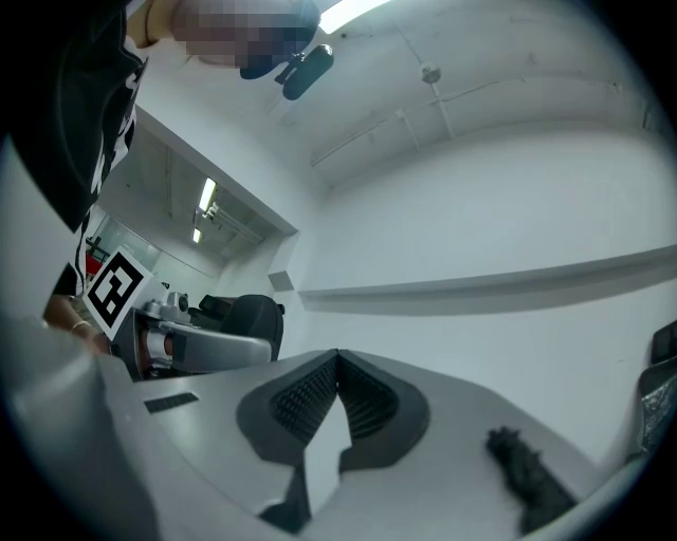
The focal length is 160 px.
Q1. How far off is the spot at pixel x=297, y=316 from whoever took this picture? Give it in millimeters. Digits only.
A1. 1460

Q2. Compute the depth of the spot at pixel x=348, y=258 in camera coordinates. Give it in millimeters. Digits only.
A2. 1327

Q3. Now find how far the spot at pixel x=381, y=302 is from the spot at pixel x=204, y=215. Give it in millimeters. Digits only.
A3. 4280

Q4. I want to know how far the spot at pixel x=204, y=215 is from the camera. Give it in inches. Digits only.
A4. 118.6

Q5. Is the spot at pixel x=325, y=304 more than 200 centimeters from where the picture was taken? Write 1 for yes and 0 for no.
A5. 0

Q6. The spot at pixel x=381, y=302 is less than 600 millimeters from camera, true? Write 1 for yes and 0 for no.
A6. 0

